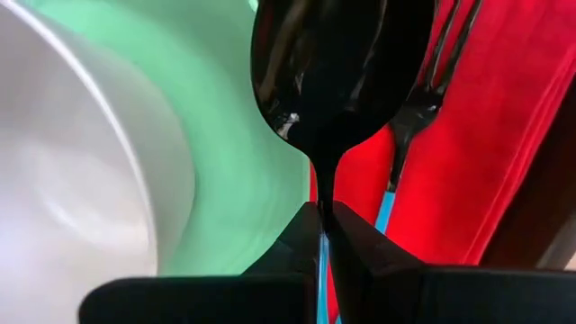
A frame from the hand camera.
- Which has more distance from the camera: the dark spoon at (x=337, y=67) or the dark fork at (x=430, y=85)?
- the dark fork
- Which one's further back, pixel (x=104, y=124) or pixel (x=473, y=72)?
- pixel (x=104, y=124)
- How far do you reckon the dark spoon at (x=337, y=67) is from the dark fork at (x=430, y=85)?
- 6.0 cm
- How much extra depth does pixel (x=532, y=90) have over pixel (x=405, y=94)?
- 2.4 cm
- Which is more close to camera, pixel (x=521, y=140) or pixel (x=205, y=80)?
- pixel (x=521, y=140)
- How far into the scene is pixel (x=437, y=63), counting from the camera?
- 12.1 cm
